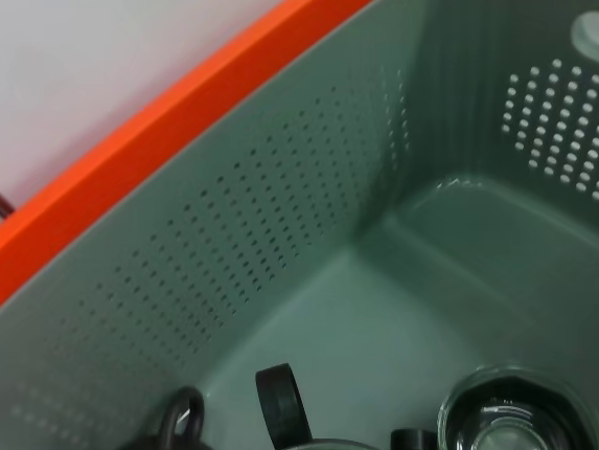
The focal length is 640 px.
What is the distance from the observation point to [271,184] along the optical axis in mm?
318

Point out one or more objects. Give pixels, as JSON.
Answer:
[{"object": "glass cup", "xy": [521, 437]}, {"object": "black-handled cup", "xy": [292, 449]}]

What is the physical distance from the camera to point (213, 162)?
279 millimetres

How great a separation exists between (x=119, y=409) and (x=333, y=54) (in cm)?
21.2

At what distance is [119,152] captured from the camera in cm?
24.1

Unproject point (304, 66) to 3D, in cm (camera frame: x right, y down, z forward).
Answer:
(0.2, -7.0, 28.2)

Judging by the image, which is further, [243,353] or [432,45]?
[243,353]

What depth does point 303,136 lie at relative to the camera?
12.29 inches

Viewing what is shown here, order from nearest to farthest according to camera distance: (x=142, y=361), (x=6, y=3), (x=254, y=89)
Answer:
(x=6, y=3), (x=254, y=89), (x=142, y=361)

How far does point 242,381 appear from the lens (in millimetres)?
383

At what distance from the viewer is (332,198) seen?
0.37 metres

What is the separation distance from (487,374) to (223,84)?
0.19 m

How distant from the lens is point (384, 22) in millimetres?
300

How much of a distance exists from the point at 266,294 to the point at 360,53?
0.15 m

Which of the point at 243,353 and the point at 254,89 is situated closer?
the point at 254,89

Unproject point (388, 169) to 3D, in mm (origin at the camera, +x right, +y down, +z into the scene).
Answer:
(54, -34, 387)

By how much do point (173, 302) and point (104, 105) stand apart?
0.11m

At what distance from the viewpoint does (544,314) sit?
368mm
